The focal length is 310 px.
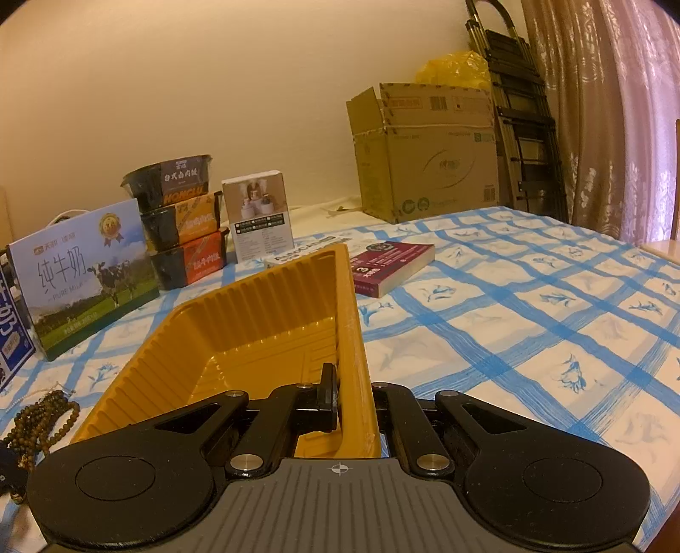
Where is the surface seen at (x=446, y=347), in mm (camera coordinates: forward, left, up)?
(303, -107, -53)

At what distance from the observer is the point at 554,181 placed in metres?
1.40

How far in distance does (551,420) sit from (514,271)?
1.042 feet

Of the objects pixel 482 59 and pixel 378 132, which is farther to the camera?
pixel 482 59

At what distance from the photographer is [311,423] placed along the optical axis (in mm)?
91

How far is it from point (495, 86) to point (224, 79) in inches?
48.74

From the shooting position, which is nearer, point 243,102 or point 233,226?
point 233,226

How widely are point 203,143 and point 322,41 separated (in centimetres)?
67.2

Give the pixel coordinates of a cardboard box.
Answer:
[429,153]

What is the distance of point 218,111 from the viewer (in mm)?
1032

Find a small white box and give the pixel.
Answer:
(259, 217)

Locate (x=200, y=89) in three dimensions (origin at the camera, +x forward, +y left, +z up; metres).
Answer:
(0.975, 0.551, 0.812)

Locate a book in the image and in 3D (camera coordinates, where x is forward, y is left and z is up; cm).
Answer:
(395, 265), at (47.8, -8.4, 4.4)

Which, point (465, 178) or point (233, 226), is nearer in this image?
point (233, 226)

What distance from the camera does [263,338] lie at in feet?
1.04

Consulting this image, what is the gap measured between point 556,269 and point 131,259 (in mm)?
750

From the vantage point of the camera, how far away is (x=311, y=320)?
0.31 metres

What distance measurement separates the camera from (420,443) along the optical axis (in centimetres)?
6.4

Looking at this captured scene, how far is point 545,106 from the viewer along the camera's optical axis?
1.27 meters

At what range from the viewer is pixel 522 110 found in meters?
1.23
